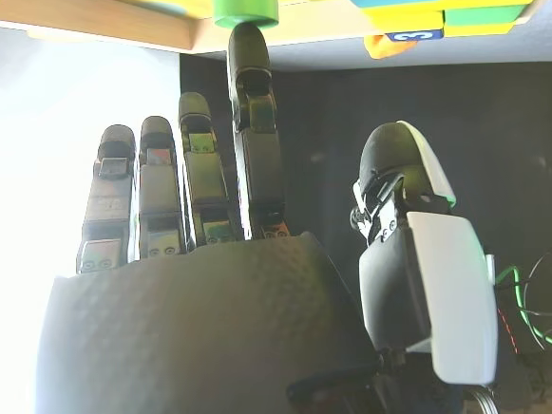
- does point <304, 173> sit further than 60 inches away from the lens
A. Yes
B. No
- B. No
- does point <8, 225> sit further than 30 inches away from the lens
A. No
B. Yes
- A. No
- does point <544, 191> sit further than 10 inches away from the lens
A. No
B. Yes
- B. Yes
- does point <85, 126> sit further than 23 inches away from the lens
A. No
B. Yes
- A. No
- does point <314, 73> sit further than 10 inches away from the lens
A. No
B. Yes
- B. Yes
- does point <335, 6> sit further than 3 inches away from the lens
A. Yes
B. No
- A. Yes
